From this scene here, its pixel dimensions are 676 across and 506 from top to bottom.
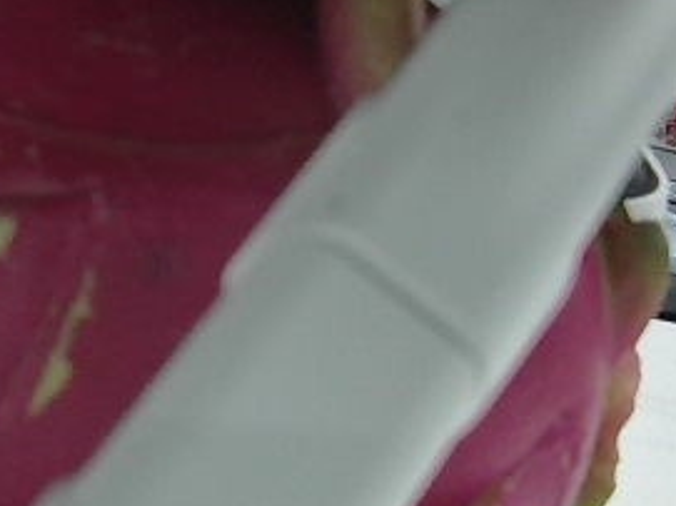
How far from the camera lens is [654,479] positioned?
0.958 feet

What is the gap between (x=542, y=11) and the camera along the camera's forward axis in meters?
0.073

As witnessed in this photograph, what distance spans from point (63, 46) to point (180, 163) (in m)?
0.016

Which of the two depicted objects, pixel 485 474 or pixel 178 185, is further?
pixel 485 474

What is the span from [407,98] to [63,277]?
0.049 m

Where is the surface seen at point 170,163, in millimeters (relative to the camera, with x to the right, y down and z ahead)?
(-16, -8, 108)

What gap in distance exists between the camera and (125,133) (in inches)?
4.28

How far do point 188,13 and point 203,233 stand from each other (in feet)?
0.070

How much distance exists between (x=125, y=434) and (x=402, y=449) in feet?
0.055

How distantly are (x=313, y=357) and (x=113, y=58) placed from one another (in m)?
0.052

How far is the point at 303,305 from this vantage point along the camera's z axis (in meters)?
0.069

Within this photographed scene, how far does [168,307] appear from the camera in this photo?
0.352 ft

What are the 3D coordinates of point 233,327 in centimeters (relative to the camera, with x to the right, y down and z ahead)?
(-0.6, 0.5, 7.0)

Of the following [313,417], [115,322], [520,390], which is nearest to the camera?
[313,417]

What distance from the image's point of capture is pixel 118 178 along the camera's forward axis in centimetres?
10.8

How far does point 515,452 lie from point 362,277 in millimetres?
73

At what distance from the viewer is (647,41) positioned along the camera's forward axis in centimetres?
7.4

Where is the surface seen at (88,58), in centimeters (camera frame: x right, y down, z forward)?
(-2.4, -1.9, 10.9)

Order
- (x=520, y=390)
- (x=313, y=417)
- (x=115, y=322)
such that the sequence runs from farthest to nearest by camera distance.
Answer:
(x=520, y=390) → (x=115, y=322) → (x=313, y=417)

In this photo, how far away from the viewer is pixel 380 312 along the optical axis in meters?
0.068

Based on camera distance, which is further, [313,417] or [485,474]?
[485,474]

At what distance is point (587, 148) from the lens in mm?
72
